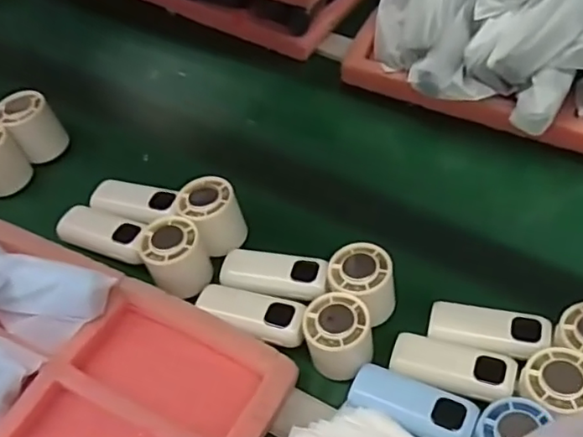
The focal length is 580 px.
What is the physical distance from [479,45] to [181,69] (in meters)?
0.364

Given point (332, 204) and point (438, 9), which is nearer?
point (438, 9)

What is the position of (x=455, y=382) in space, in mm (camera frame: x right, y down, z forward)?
(129, 129, 437)

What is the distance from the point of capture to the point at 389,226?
72.3 centimetres

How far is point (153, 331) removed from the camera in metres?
0.483

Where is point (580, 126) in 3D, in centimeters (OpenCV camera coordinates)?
(31.0, -9.8, 61.6)

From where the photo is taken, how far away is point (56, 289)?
46.7 cm

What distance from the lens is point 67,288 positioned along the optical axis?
46.8 centimetres

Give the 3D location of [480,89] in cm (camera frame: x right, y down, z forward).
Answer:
(20.6, -13.9, 63.5)

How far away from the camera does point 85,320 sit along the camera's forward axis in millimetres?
472

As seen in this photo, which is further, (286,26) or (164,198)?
(286,26)

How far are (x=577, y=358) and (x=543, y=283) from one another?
257 millimetres

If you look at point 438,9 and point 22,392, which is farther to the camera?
point 438,9

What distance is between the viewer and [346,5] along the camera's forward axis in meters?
0.789

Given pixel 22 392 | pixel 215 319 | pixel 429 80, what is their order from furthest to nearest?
pixel 429 80 → pixel 215 319 → pixel 22 392

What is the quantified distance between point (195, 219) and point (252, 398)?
172 millimetres

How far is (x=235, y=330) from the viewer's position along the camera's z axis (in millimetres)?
478

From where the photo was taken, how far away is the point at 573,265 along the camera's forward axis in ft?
2.231

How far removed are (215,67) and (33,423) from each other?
0.493 meters

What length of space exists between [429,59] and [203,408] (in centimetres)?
43.8

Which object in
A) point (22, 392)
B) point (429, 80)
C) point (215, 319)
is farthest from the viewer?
point (429, 80)

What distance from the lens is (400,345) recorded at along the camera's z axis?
468mm

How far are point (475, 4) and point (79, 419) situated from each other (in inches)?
23.16
